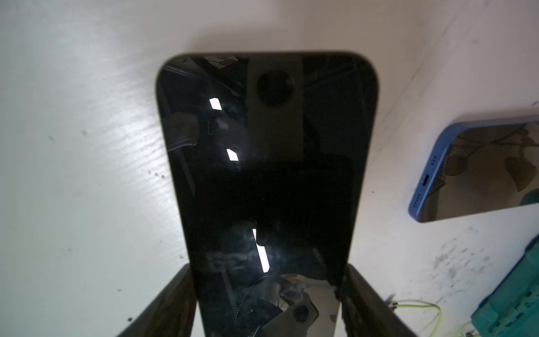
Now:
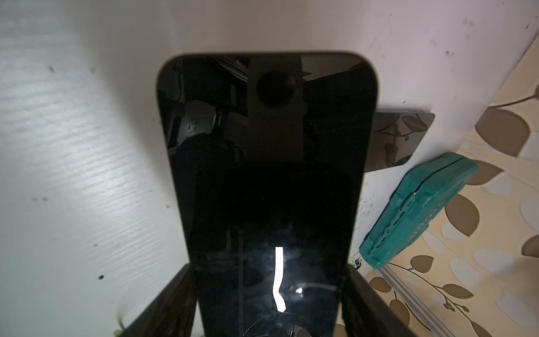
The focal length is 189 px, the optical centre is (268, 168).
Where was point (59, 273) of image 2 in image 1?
[93, 312]
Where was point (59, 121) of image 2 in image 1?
[64, 183]
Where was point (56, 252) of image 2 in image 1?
[86, 294]
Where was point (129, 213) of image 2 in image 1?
[143, 263]
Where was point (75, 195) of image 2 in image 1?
[92, 247]
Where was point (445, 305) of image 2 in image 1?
out of view
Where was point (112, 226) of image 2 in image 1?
[129, 275]
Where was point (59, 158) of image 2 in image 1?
[72, 215]
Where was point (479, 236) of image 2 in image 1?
out of view
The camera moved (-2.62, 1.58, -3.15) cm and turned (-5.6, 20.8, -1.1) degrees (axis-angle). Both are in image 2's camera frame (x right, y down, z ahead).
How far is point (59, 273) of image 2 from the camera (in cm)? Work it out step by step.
Same point in image 1: (93, 312)
Lens distortion: small, but non-square pixels can throw off triangulation
Depth: about 11.1 cm
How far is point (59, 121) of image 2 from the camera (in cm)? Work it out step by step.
Same point in image 1: (64, 183)
Lens distortion: small
With the camera's turn undone = (64, 183) rotated by (5.6, -20.8, 1.1) degrees = (-198, 161)
Parallax in x = -198 - 59 = -257 px
Pixels from centre = -198 - 268 = -466 px
Depth = (focal length * move right - pixels from centre * move ahead) / parallax = (189 * (-2.62) - (-466) * (-3.15)) / (-257) = (-495.18 - 1467.9) / (-257) = -1963.08 / (-257) = 7.6 cm
